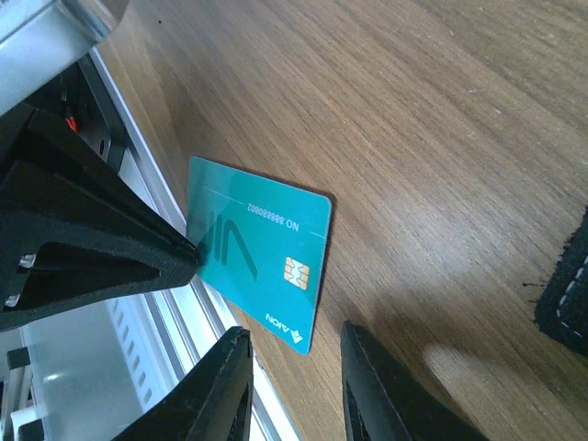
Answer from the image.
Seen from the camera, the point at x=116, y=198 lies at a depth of 13.4 centimetres.
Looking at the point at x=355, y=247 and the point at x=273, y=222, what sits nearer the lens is the point at x=355, y=247.
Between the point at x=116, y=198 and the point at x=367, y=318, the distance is 10.0 centimetres.
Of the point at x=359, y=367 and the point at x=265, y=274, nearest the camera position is the point at x=359, y=367.
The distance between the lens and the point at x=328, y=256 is 11.0 centimetres.
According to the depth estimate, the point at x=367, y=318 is 10.1 centimetres from the camera.
